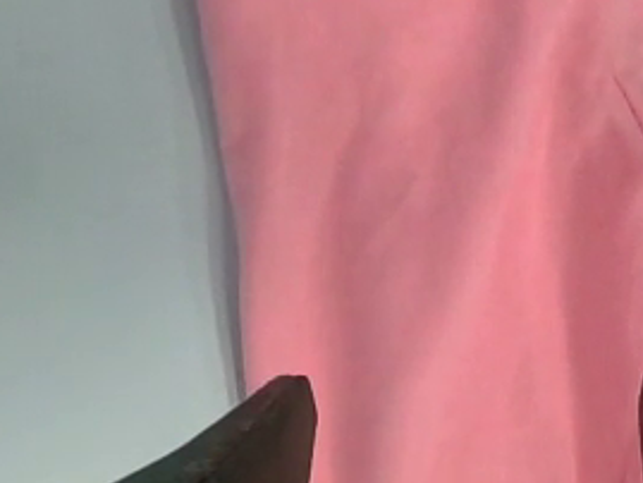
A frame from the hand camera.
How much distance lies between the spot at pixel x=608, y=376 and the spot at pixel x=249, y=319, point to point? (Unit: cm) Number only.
10.3
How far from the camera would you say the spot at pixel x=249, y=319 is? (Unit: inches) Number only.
8.3
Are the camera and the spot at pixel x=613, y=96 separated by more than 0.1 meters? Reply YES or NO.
YES
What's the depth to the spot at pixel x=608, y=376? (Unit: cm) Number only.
24.7
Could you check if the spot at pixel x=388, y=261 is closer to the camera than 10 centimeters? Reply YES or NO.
NO
